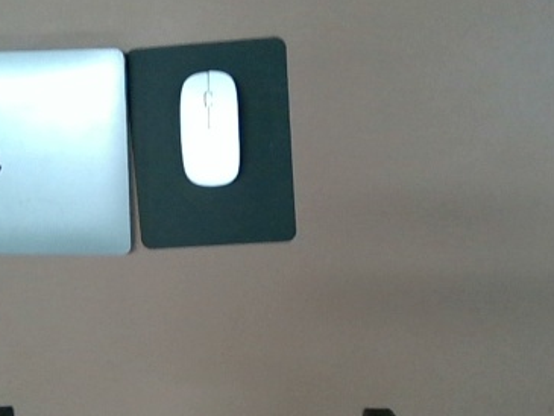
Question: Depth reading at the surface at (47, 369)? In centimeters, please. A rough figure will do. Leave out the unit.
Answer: 63

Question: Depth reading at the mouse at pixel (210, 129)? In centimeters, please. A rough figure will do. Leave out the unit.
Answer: 59

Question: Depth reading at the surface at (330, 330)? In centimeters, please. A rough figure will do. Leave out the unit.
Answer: 63

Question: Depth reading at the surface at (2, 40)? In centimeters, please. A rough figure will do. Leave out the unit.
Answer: 59

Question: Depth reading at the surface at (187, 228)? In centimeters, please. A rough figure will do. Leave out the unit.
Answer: 62

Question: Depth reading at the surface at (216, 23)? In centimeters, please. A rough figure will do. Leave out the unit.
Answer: 59

